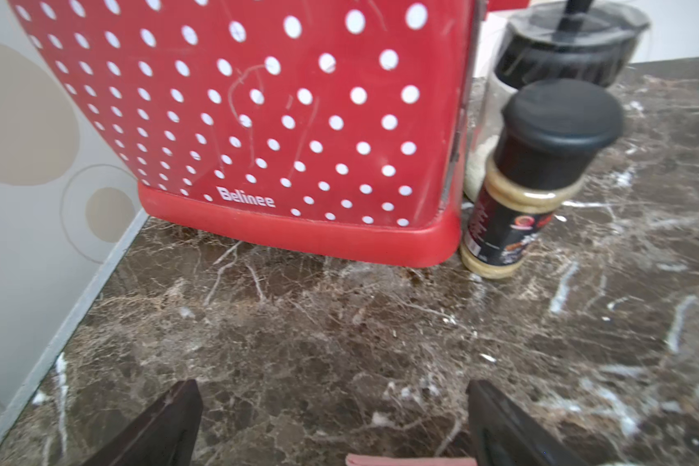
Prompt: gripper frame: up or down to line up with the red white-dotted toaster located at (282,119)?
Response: Up.

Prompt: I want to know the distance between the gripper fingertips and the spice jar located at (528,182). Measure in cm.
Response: About 11.4 centimeters.

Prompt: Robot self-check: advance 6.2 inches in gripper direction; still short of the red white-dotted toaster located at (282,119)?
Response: No.

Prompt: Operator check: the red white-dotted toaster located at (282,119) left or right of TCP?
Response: Left.

